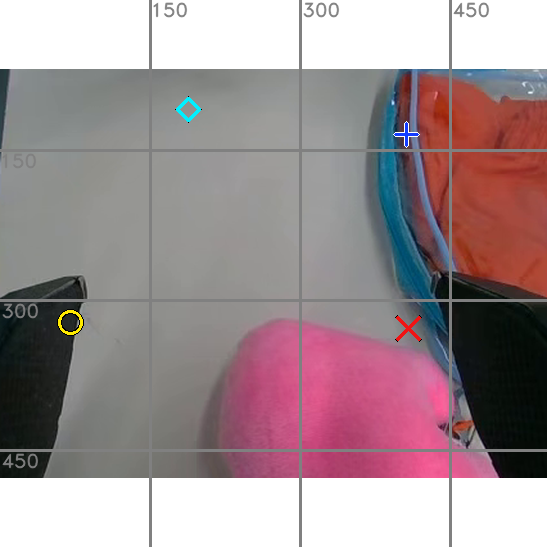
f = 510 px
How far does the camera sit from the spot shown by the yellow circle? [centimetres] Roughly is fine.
9 cm.

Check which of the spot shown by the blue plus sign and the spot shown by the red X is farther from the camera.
The spot shown by the blue plus sign.

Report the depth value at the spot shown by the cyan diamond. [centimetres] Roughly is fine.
31 cm.

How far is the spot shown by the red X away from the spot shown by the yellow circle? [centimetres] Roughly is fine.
16 cm.

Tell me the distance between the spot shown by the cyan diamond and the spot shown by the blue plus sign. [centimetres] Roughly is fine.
13 cm.

